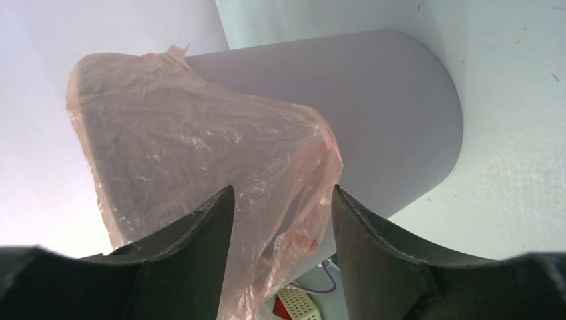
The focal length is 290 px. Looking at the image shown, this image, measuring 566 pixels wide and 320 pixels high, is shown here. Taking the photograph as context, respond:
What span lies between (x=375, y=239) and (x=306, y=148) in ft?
0.290

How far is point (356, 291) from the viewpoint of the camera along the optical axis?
99 millimetres

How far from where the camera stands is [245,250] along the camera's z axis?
0.514 ft

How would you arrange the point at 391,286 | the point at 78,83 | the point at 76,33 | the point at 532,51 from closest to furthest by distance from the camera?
the point at 391,286 → the point at 78,83 → the point at 532,51 → the point at 76,33

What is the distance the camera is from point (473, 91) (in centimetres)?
23.7

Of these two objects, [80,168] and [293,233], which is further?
[80,168]

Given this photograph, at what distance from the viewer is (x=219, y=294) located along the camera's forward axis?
0.378ft

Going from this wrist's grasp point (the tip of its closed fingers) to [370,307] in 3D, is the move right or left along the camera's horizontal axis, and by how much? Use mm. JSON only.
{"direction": "right", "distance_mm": 27}

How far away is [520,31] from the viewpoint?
0.637 feet

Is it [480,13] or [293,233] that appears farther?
[480,13]

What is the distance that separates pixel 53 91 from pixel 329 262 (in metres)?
0.788

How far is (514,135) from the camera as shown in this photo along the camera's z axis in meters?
0.220

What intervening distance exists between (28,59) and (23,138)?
0.187 meters

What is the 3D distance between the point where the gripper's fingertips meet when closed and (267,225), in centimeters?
2.4

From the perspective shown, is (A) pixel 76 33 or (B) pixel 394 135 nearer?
(B) pixel 394 135

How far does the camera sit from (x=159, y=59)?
18.2 centimetres

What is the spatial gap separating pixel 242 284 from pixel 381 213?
13.7cm

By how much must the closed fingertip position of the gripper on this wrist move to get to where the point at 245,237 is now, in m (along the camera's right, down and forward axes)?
(-0.020, 0.025, 0.007)

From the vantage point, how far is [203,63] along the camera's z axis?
19.2cm

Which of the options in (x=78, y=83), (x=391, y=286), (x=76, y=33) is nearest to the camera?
(x=391, y=286)

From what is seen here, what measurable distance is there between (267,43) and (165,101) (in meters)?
0.450

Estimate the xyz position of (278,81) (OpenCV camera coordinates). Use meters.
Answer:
(-0.005, -0.053, 0.195)

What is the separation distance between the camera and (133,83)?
165mm

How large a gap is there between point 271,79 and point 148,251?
14.8 cm

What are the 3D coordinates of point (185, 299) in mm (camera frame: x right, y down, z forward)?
(-26, 37, 75)

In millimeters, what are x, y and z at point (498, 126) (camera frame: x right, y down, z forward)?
(171, -27, 229)

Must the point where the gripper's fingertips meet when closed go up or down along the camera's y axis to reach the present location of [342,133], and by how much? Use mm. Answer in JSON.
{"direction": "up", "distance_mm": 36}
